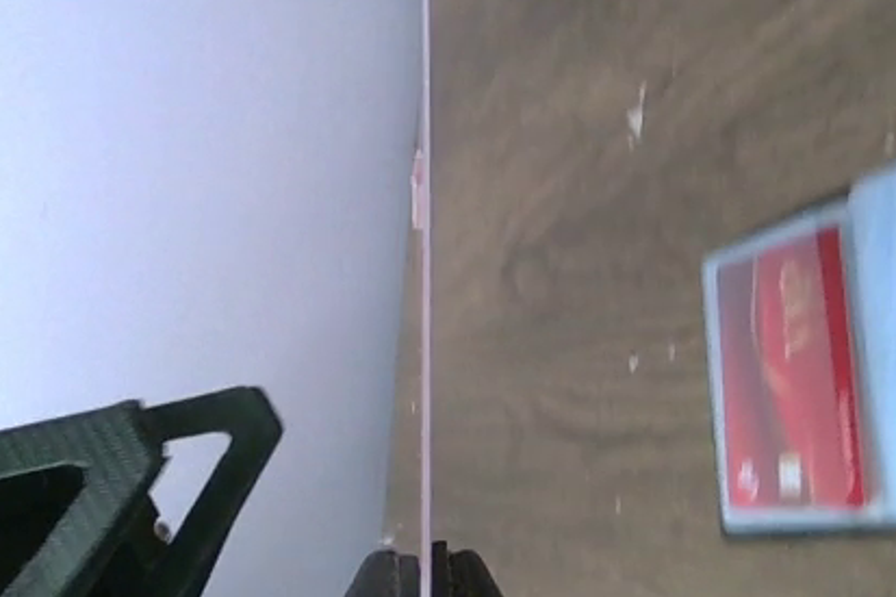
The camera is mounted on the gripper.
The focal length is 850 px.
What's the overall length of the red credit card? 84 millimeters
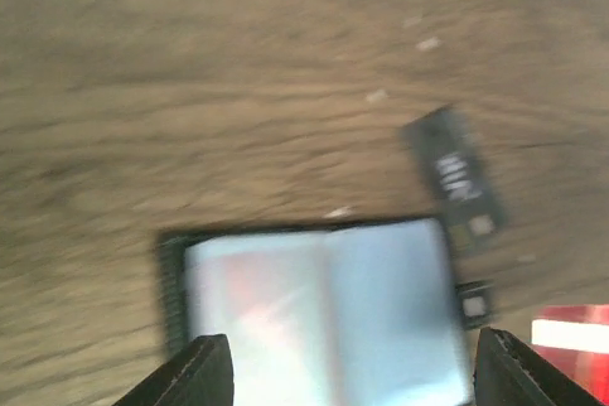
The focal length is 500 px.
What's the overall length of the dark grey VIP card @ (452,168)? 85 millimeters
